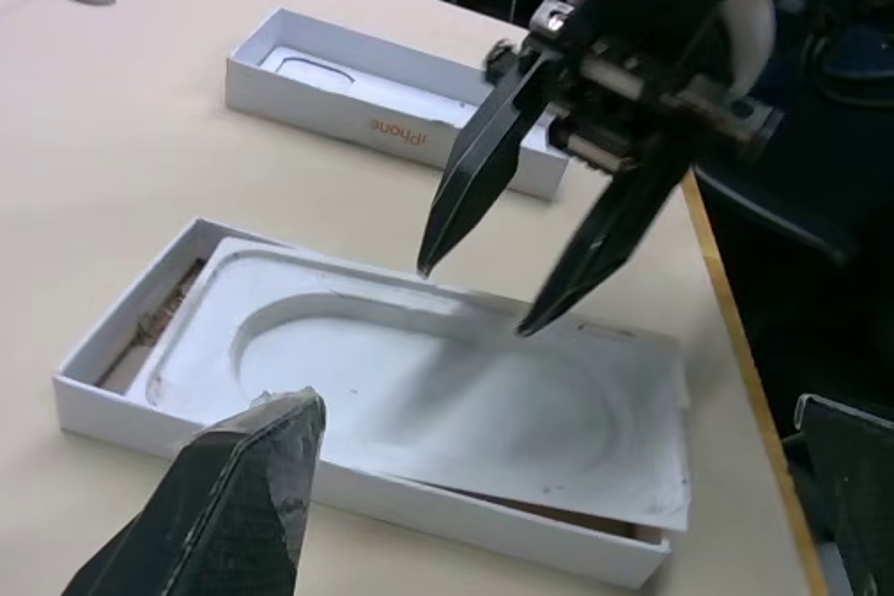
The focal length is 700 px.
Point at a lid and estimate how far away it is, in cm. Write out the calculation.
Location: (562, 418)
Opposite edges: (173, 321), (684, 445)
Span in the image = √((684 − 173)² + (445 − 321)²) = 526 px
Real span ≈ 16.5 cm
Distance from the camera = focal length × real span / span in the image = 700 × 16.5 / 526 = 22.0 cm
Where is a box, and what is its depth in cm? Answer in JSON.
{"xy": [305, 85], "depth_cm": 34.1}
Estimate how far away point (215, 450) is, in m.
0.074
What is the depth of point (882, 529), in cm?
8.1
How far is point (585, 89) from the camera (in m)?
0.214
